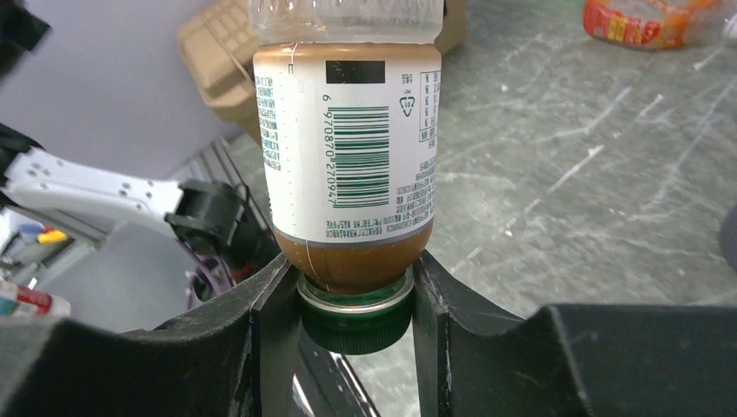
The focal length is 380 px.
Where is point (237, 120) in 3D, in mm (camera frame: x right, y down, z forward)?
(-191, -120, 521)

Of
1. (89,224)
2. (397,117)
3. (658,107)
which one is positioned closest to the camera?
(397,117)

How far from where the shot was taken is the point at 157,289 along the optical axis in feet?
2.036

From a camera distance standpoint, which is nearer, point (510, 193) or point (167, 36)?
point (510, 193)

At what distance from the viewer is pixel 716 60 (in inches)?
19.95

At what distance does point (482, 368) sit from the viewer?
5.3 cm

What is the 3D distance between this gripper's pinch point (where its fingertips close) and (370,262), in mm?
43

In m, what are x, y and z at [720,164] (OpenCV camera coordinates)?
(0.403, -0.049, 0.435)

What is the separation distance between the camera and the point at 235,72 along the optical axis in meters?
0.496

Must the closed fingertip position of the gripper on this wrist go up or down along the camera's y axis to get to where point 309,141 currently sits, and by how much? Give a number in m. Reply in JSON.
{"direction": "up", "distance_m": 0.035}

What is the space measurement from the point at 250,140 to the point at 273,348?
0.704m

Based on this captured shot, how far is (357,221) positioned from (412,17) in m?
0.053

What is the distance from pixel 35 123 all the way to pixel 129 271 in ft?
0.910

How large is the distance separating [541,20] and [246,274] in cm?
65.3

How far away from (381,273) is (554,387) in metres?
0.074

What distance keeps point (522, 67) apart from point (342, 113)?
2.008ft

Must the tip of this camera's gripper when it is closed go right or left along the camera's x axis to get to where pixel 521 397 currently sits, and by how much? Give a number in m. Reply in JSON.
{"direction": "right", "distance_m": 0.024}

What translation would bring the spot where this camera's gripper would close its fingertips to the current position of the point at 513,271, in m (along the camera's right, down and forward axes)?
(0.171, 0.059, 0.300)

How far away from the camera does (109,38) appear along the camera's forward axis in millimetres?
580

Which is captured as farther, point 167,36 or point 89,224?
point 89,224

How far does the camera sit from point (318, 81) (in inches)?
3.57

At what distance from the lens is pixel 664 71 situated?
52.3 cm

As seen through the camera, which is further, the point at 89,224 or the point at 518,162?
the point at 89,224

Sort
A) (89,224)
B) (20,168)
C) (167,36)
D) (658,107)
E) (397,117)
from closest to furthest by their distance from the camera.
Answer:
(397,117) < (20,168) < (658,107) < (167,36) < (89,224)

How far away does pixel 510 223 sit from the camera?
0.481 m

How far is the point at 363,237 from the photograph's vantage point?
0.336ft

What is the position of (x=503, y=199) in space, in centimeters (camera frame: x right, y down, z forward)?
(17.1, -1.0, 50.2)
